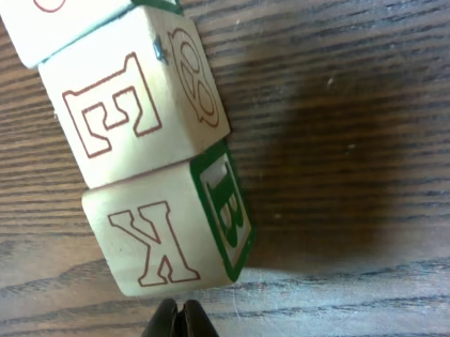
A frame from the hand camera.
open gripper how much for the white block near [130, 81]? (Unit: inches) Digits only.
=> 1.5
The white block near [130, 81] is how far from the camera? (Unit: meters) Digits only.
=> 0.071
